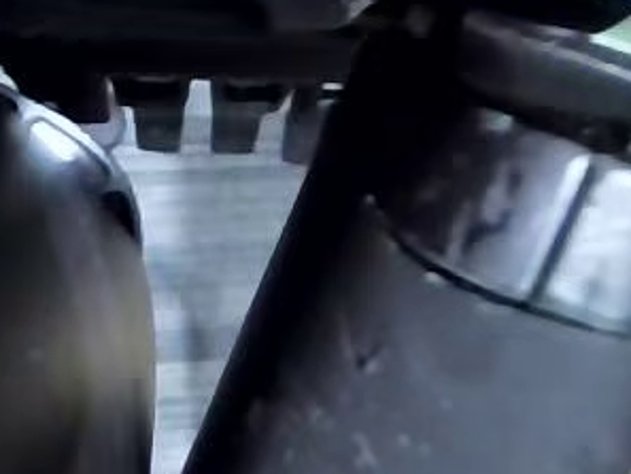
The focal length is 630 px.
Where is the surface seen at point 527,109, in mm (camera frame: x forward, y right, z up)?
(66, 20, 12)

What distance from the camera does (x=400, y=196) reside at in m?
0.069

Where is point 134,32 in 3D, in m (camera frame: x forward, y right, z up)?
(0.059, -0.017, 0.019)

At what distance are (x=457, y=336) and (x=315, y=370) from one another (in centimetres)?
1.6

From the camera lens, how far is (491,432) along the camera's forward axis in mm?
69

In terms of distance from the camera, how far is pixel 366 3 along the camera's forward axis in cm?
5.7

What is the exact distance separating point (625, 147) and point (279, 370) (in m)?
0.042

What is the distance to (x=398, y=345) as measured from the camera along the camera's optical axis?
71 millimetres

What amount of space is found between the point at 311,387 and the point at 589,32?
44 mm

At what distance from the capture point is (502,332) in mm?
66

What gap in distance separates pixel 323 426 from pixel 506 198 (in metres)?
0.031

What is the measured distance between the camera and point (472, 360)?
68 millimetres

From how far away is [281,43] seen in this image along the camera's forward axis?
0.070 meters

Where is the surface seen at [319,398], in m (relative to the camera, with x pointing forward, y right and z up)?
(0.073, 0.000, -0.018)

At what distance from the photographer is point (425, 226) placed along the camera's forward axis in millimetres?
68

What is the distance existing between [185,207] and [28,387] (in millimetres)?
572

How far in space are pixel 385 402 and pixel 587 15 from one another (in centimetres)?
4.2

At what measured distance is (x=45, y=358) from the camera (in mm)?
69
